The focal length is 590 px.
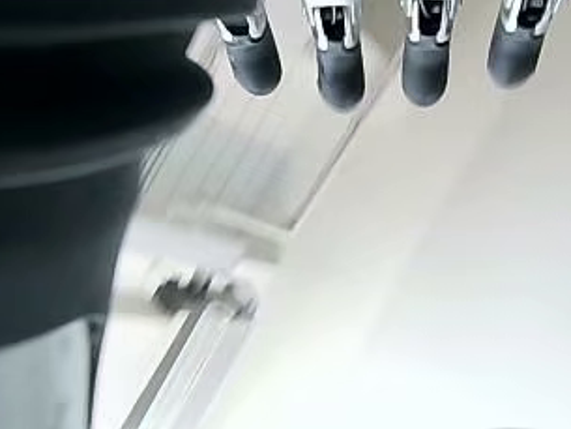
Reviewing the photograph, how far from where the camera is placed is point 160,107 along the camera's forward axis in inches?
2.54

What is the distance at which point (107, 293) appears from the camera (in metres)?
0.081

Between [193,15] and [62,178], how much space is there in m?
0.021

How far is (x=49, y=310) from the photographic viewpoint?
6.8 cm

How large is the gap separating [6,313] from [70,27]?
3.0cm

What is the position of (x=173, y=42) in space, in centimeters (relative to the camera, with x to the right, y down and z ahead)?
(-1.2, -1.9, 6.6)

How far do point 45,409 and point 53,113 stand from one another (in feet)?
0.124

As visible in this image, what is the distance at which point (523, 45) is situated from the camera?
158 millimetres

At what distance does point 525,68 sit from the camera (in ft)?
0.545

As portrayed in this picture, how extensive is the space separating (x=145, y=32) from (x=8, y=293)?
1.15 inches

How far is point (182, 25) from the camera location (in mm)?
63

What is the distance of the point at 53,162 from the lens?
58 mm

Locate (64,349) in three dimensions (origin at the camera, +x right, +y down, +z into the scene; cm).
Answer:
(-2.4, 1.4, 7.1)

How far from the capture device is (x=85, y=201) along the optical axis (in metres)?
0.065

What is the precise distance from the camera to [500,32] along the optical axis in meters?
0.158

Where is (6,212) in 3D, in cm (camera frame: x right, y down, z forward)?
(-2.6, 0.0, 6.1)
